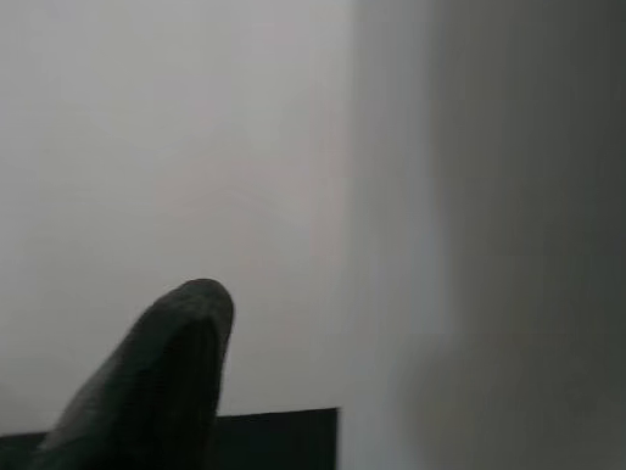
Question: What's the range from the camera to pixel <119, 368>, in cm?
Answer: 7.0 cm

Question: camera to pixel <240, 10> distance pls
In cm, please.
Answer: 38.2 cm

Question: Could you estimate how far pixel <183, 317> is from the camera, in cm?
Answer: 8.1 cm

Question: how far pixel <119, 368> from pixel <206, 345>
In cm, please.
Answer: 1.4 cm

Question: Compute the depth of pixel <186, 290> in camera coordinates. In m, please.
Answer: 0.093 m

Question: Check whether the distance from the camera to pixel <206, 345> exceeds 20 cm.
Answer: no

